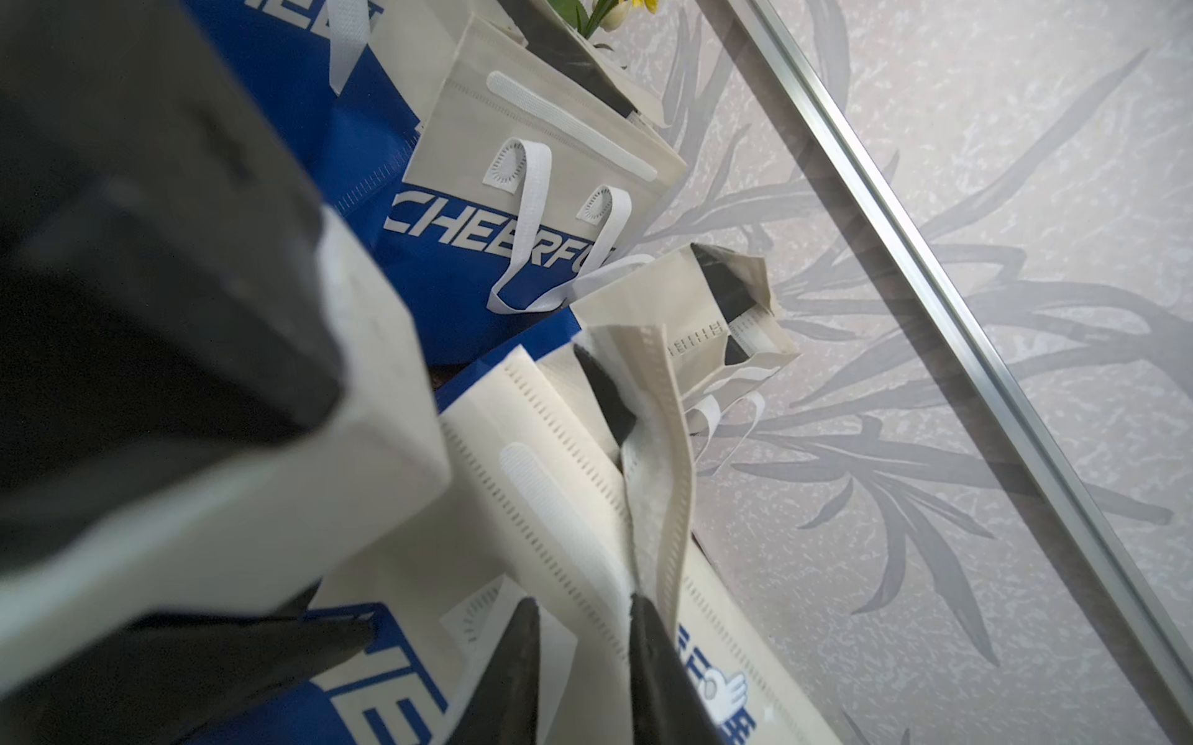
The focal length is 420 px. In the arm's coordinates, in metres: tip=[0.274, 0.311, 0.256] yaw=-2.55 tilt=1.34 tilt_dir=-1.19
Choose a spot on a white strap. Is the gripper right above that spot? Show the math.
White strap: at (350, 42)
Where the gripper would land: (474, 657)
Gap right in the picture ≈ -0.148 m
Gap up in the picture ≈ 0.286 m
Picture right, in the arm's axes = (cos(yaw), sin(yaw)) = (cos(-2.55), sin(-2.55)) = (-0.830, -0.558)
Picture up, in the arm's axes = (-sin(yaw), cos(yaw)) = (0.558, -0.830)
Move = gap right × picture right + gap up × picture up = -0.148 × (-0.830, -0.558) + 0.286 × (0.558, -0.830) = (0.282, -0.155) m
Target = tip + move = (0.274, 0.311) + (0.282, -0.155) = (0.556, 0.156) m
Length of the move = √(0.282² + (-0.155)²) = 0.322 m
Lined up (within 0.02 m)? 0.322 ≥ 0.02, so no
